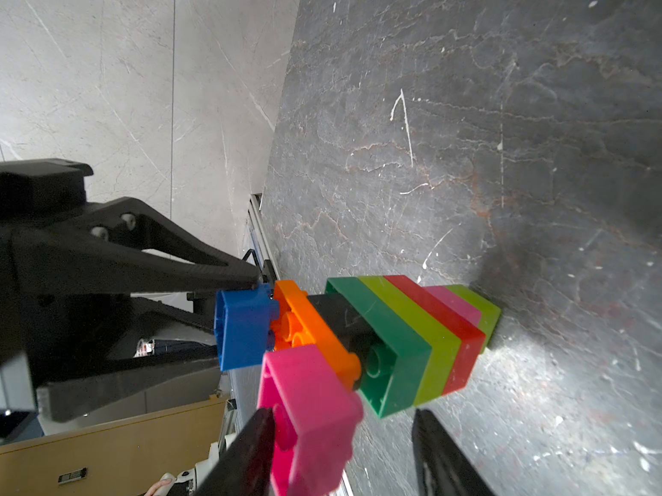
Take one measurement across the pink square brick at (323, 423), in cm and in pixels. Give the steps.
Actual size ≈ 2.6 cm
Opposite edges: (275, 432), (362, 417)
Apparent size = sqrt((362 - 275)^2 + (432 - 417)^2) = 88 px
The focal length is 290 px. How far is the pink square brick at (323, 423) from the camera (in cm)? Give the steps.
Distance from the camera = focal length * actual size / apparent size = 290 * 2.6 / 88 = 8.6 cm
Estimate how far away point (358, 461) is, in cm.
30.8
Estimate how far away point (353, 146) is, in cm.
32.4
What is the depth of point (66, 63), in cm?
45.3
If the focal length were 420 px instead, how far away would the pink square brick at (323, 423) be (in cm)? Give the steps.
Distance from the camera = focal length * actual size / apparent size = 420 * 2.6 / 88 = 12.4 cm
